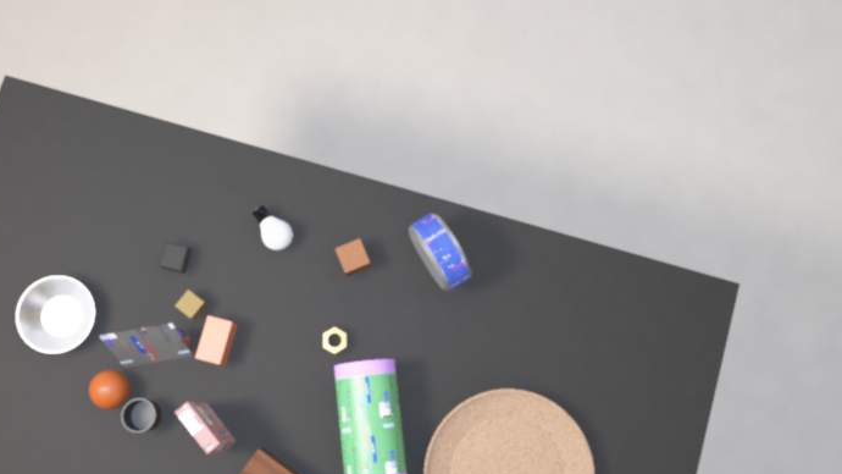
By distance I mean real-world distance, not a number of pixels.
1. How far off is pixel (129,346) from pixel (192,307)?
7.9cm
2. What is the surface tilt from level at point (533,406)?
29°
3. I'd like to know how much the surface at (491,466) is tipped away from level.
0°
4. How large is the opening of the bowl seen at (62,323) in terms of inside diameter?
8.3cm
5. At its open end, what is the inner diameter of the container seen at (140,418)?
3.3cm
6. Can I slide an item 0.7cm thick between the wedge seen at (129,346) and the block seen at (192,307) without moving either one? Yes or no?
yes
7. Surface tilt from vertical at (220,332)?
89°
